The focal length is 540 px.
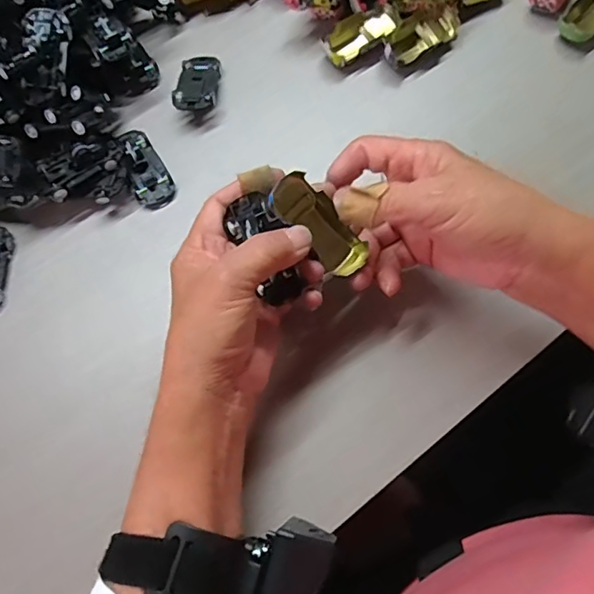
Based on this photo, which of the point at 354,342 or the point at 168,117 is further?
the point at 168,117

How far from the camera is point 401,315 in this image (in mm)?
347

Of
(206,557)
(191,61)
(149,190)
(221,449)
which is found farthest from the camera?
(191,61)

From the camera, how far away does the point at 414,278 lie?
0.361 metres

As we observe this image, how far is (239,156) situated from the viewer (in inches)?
15.98

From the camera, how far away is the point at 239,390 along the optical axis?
0.905ft

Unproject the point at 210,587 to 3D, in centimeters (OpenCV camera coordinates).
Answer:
(-3.9, 13.1, 23.9)

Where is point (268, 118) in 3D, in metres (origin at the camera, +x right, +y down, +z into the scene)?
(-0.022, -0.138, 0.417)

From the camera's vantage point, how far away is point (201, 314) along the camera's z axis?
0.854ft

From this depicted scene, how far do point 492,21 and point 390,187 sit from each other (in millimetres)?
250

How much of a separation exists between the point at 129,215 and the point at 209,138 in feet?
0.282

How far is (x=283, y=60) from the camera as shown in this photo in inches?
16.87

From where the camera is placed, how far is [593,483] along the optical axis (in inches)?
16.17

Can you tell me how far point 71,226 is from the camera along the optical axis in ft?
1.239

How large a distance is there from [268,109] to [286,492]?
282 mm

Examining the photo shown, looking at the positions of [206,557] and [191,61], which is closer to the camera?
[206,557]

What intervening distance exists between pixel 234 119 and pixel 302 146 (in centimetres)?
5.7

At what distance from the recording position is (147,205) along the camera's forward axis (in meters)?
0.381

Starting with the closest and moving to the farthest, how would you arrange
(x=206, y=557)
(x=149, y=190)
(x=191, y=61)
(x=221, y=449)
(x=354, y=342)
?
(x=206, y=557) < (x=221, y=449) < (x=354, y=342) < (x=149, y=190) < (x=191, y=61)

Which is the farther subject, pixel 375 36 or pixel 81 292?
pixel 375 36

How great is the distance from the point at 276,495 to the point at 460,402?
0.402ft

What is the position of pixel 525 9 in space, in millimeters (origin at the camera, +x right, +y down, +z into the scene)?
(184, -232, 440)

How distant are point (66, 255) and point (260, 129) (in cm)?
17.1
